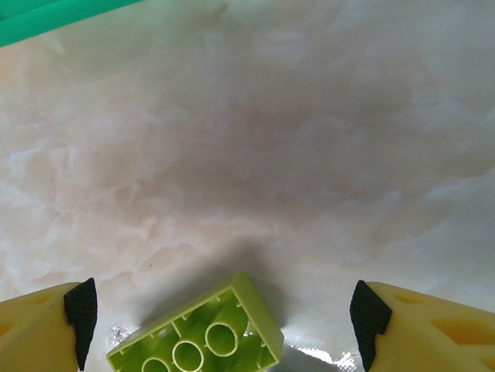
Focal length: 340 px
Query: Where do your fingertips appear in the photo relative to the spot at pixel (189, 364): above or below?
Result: above
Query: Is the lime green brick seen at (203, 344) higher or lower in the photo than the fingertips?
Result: lower
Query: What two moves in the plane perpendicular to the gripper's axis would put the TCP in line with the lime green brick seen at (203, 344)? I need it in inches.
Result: left by 0.3 in, down by 1.7 in
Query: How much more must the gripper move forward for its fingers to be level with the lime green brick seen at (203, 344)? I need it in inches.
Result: 0.7 in
